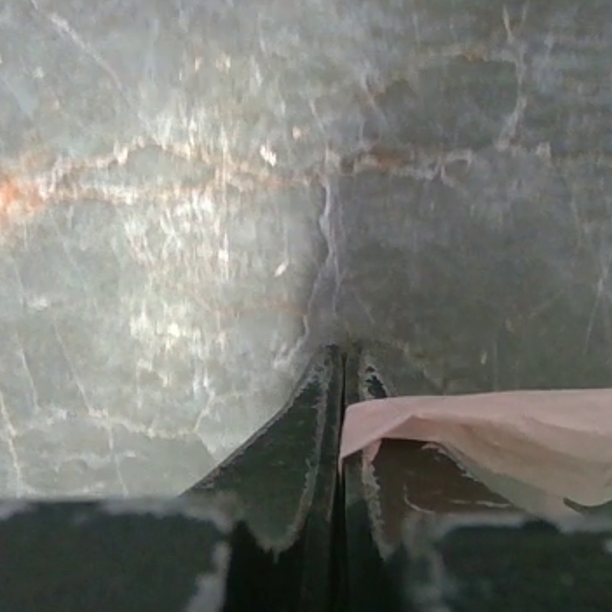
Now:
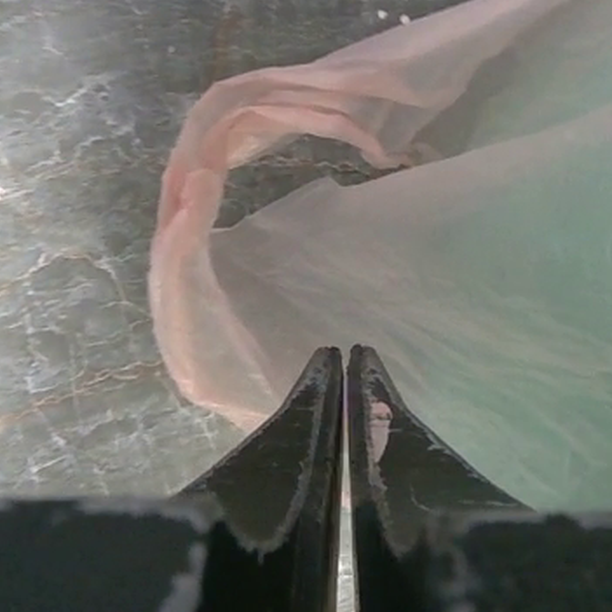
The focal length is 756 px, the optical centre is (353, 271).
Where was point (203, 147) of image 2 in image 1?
out of view
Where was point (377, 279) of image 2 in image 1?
out of view
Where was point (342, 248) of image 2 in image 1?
out of view
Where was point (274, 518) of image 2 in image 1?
on the gripper
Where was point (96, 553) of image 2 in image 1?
on the gripper
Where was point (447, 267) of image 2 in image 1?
out of view
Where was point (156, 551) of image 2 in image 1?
on the gripper
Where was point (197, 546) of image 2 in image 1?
on the gripper
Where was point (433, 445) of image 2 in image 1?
on the gripper
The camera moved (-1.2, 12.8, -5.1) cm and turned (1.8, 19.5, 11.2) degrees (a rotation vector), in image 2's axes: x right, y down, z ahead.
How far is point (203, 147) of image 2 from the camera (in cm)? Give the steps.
Same point in image 1: out of view, so can't triangulate
Depth by eye ≈ 20.8 cm
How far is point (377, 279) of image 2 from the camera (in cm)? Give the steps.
Same point in image 1: out of view, so can't triangulate
Depth by eye ≈ 18.7 cm
